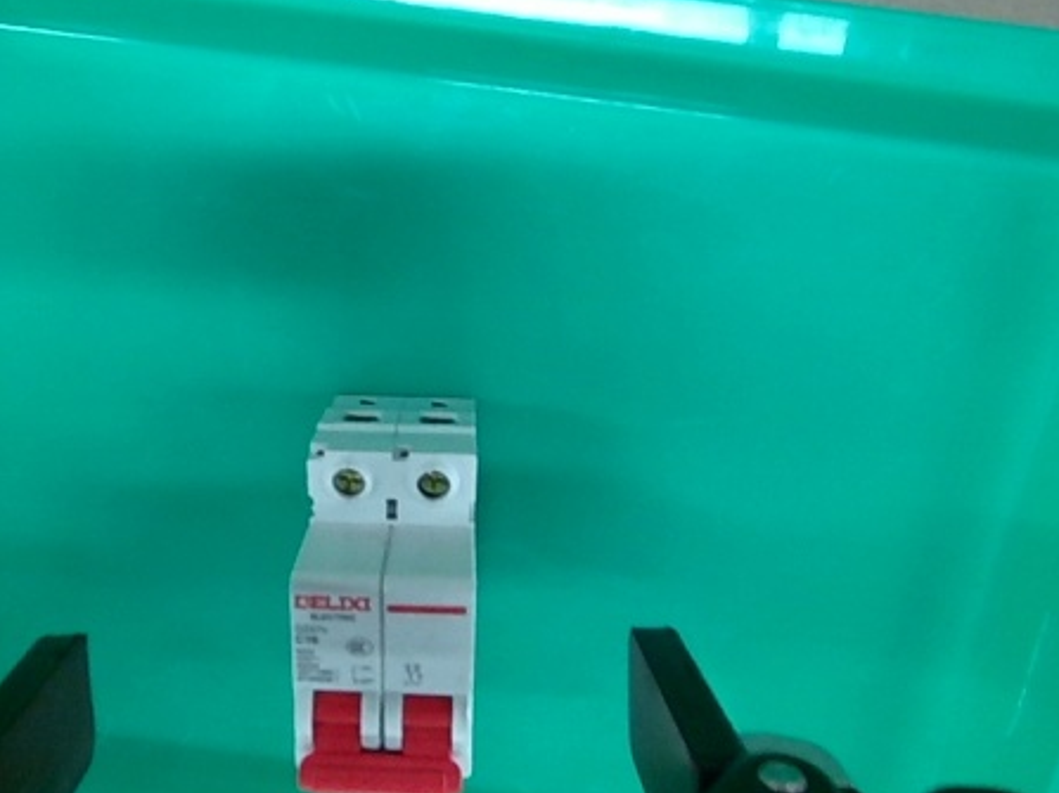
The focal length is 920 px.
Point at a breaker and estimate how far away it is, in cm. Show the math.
Position in the image: (387, 595)
Opposite edges: (292, 597), (474, 599)
Size in the image = sqrt((474 - 292)^2 + (599 - 597)^2) = 182 px
Actual size: about 3.4 cm
Distance from the camera = focal length * actual size / size in the image = 920 * 3.4 / 182 = 17.2 cm
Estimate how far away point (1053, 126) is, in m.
0.190
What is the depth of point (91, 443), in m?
0.238
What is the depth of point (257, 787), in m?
0.261
